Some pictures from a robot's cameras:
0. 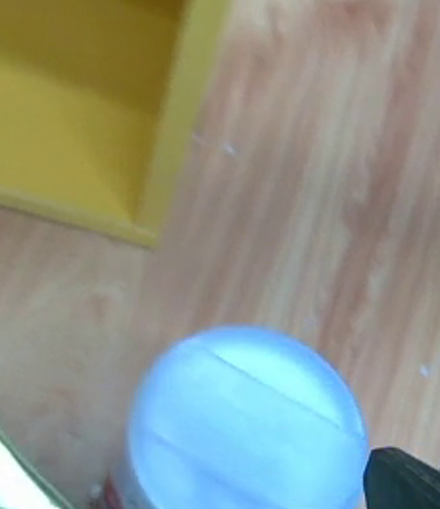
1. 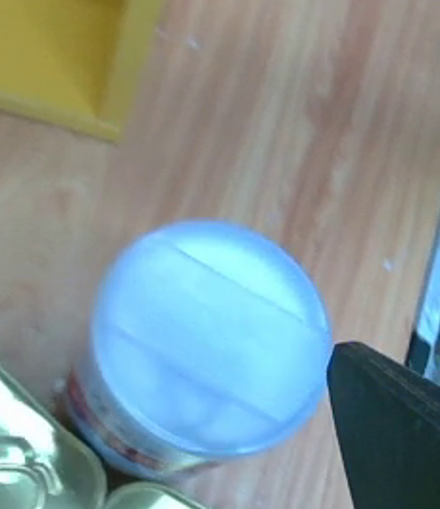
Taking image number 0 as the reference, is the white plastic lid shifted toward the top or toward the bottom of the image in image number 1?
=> toward the top
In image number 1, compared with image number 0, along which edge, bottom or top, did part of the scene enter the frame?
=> bottom
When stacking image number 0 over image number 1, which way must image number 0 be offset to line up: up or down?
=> up
